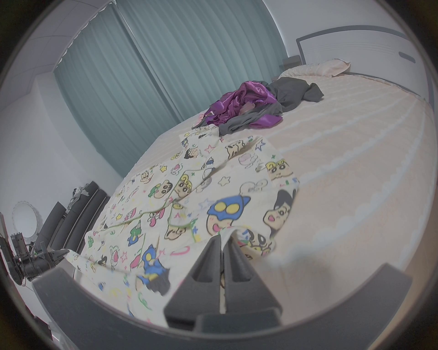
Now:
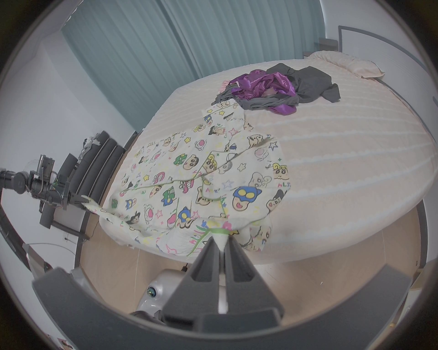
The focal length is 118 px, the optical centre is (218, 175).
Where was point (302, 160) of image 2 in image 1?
[318, 172]
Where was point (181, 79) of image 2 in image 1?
[164, 125]
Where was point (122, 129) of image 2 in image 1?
[111, 179]
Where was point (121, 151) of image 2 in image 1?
hidden
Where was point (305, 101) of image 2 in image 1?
[289, 109]
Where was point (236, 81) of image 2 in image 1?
[210, 110]
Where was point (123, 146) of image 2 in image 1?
hidden
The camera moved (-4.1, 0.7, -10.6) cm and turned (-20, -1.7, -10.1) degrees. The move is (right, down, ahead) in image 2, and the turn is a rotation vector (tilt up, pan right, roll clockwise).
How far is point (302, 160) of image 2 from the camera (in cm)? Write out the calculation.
Match in image 1: (318, 172)
Lens distortion: too large to triangulate
Estimated depth ≈ 23.0 cm
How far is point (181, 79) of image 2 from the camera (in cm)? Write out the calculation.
Match in image 1: (164, 125)
Lens distortion: too large to triangulate
Estimated depth ≈ 131.2 cm
